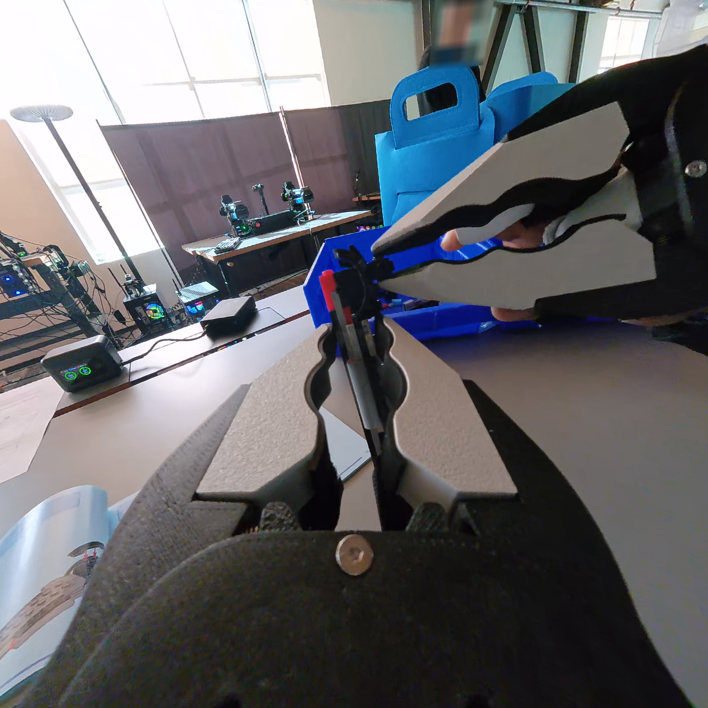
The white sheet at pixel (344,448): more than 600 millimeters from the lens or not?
no
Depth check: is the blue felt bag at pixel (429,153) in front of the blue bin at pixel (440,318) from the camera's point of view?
no
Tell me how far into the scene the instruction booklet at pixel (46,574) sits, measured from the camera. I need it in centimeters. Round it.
around 17 centimeters
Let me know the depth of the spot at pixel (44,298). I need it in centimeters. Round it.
around 210 centimeters
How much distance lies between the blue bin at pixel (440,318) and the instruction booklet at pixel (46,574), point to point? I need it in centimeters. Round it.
around 37 centimeters
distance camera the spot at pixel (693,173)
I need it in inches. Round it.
around 4 inches
